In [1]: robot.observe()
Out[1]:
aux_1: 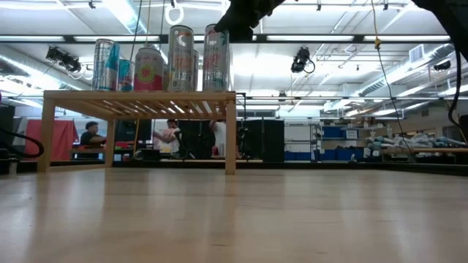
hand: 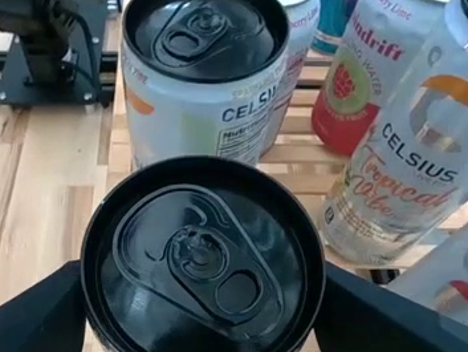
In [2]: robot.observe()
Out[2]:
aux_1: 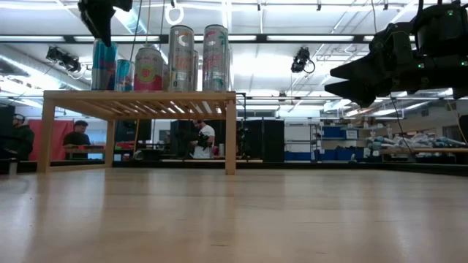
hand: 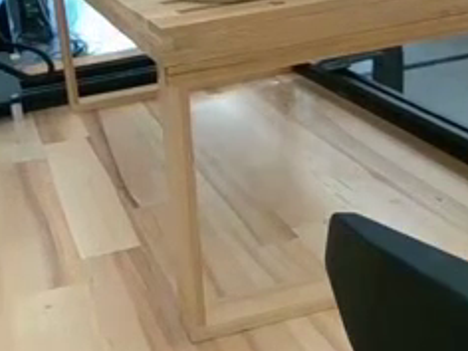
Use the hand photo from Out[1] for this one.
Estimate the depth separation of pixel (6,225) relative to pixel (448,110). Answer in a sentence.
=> Pixel (6,225) is 25.0 cm farther back.
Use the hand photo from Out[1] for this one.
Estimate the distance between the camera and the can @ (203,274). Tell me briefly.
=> Estimated at 9.2 cm.
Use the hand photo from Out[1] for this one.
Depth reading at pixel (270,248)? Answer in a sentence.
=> Pixel (270,248) sits about 10.0 cm away.
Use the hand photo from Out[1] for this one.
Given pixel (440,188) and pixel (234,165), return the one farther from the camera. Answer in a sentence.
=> The more distant is pixel (440,188).
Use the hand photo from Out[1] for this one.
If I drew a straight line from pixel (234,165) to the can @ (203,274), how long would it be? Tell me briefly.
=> Best guess: 2.9 cm.
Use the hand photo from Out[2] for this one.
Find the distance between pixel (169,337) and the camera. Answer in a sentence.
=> The depth is 35.1 cm.
